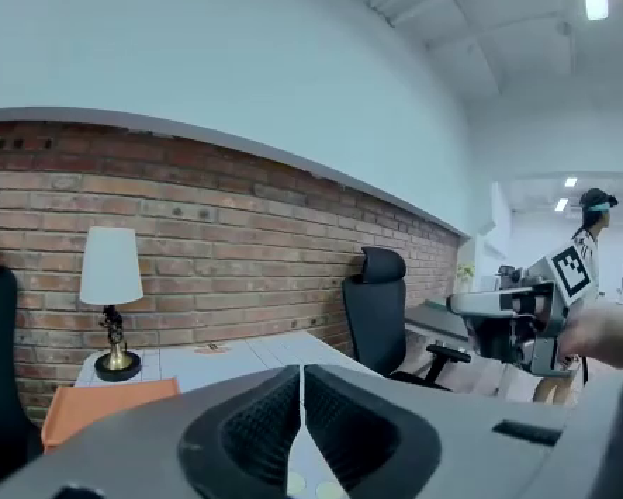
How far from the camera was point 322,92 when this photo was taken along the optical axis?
0.75 metres

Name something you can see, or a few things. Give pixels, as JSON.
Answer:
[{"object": "orange box", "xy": [104, 406]}]

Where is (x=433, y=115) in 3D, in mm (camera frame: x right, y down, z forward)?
(970, -1060, 1428)

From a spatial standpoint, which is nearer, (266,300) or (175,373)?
(175,373)

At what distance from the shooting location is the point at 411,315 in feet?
4.28

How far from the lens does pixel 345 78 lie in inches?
32.50

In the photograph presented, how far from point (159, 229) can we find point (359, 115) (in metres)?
0.93

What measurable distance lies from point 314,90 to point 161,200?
684mm

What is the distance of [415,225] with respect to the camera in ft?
4.91

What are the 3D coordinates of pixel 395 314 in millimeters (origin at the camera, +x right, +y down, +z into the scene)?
(459, 346, 1086)

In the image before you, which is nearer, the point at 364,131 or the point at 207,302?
the point at 207,302

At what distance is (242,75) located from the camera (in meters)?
0.56

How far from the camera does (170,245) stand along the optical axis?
0.59 m

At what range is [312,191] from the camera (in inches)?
36.10

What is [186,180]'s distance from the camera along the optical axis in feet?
2.00

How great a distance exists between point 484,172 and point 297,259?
2488 mm

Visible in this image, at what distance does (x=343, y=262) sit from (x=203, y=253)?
2.149ft
